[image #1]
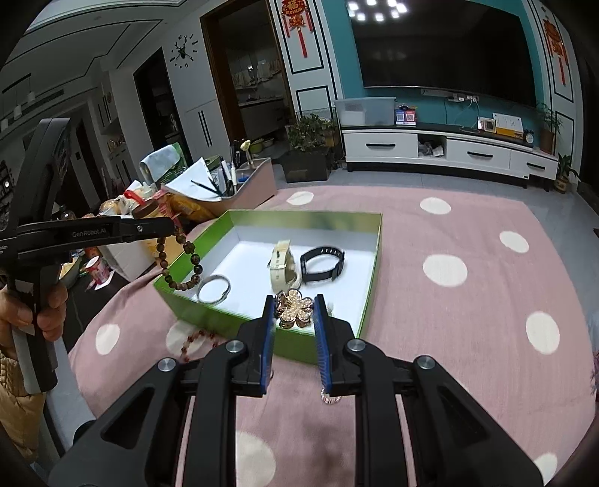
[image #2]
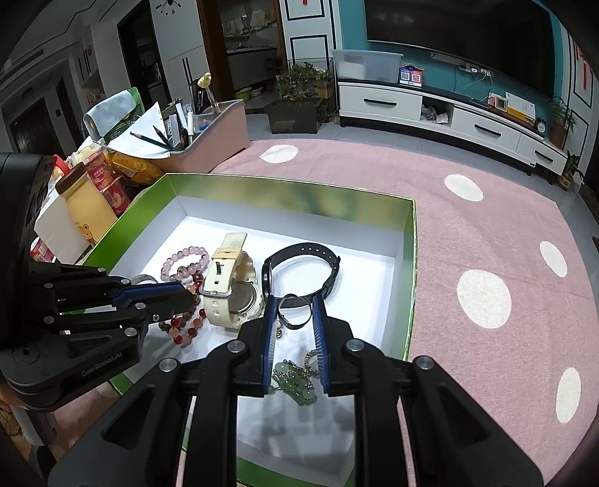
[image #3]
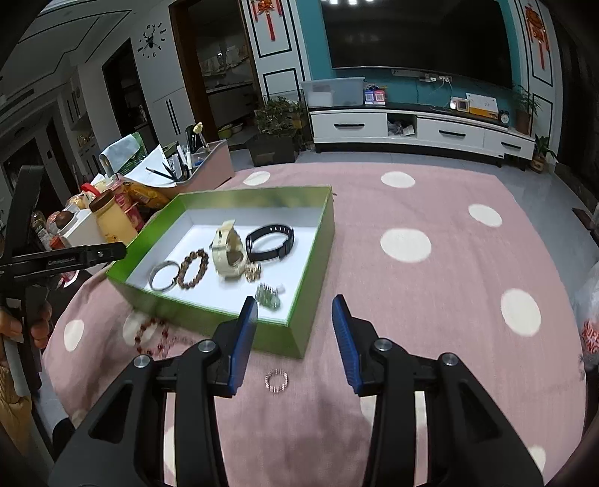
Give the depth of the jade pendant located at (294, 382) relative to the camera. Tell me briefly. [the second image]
14.1 centimeters from the camera.

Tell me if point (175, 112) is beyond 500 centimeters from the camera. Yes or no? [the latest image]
no

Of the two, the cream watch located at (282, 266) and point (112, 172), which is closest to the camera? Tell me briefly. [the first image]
the cream watch located at (282, 266)

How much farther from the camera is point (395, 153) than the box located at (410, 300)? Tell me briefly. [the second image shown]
Estimated 25.0 centimeters.

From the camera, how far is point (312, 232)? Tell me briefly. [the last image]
Looks like 34.5 centimeters.

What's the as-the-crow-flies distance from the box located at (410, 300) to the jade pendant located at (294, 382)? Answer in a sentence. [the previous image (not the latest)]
I get 9.6 centimeters.

